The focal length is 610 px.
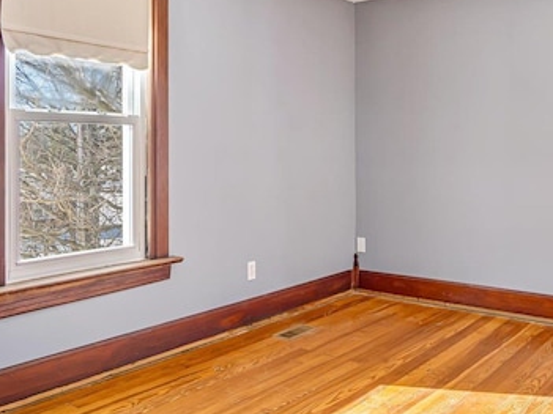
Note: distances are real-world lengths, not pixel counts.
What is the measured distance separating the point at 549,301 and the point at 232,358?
2188mm

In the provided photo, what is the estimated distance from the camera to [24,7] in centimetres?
282

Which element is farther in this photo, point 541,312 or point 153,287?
point 541,312

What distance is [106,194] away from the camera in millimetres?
3376

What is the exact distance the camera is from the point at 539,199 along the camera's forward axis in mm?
4168

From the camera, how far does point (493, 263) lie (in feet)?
14.4

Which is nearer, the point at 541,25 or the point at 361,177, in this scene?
the point at 541,25

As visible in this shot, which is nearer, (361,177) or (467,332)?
(467,332)

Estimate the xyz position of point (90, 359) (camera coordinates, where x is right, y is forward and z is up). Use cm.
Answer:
(-94, 322, -76)

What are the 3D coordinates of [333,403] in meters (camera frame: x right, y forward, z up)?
(0.27, 2.93, -0.91)

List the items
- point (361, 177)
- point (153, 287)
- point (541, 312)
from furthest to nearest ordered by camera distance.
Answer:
point (361, 177)
point (541, 312)
point (153, 287)

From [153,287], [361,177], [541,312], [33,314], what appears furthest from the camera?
[361,177]

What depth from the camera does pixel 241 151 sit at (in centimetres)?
404

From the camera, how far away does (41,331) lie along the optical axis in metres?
3.03

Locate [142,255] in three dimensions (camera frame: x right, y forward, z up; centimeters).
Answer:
(-75, 352, -27)

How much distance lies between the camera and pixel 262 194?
166 inches

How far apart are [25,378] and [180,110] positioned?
1.61 meters

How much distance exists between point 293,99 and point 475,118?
134cm

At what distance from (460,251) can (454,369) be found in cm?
137

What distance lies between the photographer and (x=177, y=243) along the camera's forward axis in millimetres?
3653

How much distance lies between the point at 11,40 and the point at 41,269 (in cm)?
110

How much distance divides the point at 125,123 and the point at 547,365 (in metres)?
2.66

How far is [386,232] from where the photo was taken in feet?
16.2
